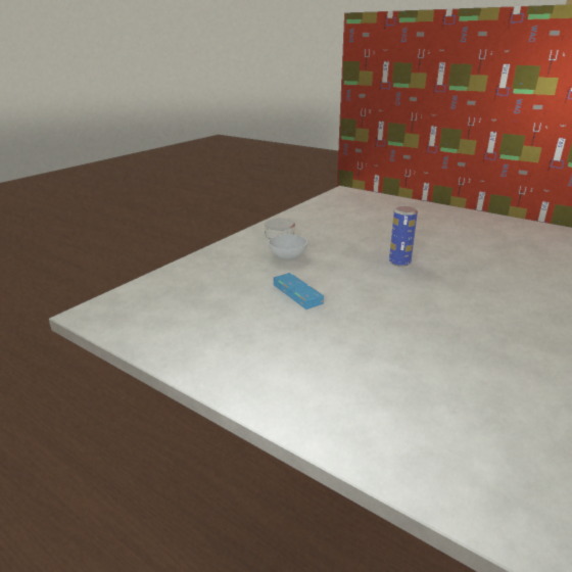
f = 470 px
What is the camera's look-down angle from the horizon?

Approximately 28°

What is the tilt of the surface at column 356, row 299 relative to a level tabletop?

Approximately 0°

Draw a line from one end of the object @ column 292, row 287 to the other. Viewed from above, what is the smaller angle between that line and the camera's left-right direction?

Approximately 58°

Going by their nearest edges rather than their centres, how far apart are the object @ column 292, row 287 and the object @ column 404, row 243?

Approximately 0.25m

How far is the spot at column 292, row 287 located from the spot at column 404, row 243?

Approximately 0.30m

